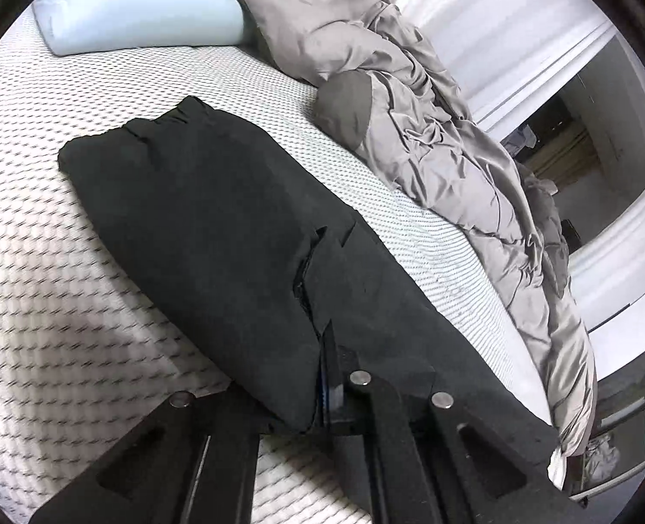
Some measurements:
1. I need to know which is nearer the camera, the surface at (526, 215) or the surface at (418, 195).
surface at (418, 195)
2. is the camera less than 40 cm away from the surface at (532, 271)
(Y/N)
N
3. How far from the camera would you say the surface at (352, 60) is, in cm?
44.6
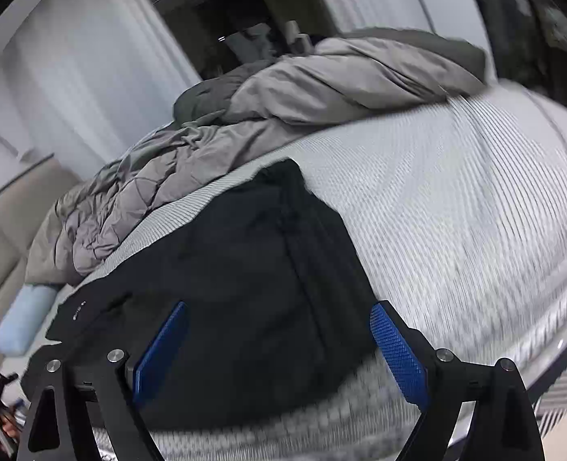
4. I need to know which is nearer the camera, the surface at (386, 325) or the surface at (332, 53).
surface at (386, 325)
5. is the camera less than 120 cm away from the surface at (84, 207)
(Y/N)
Y
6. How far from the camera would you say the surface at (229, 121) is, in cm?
67.6
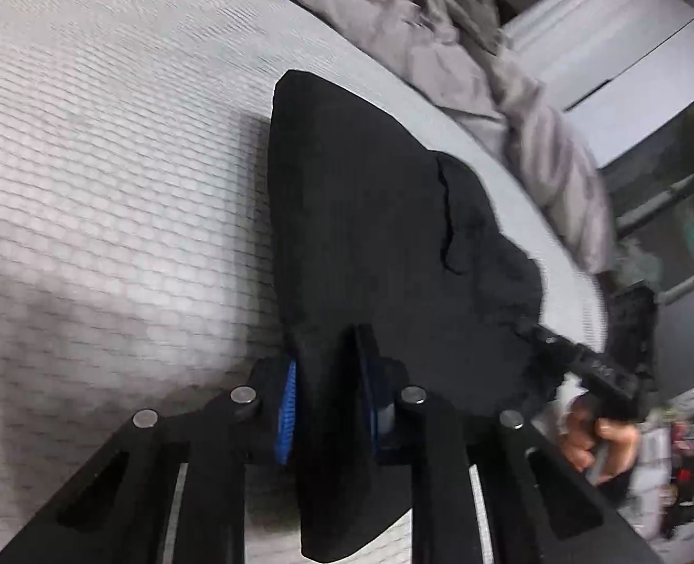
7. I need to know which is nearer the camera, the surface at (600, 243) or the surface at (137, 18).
surface at (137, 18)
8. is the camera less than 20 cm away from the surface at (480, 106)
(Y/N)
N
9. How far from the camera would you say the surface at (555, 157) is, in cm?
64.0
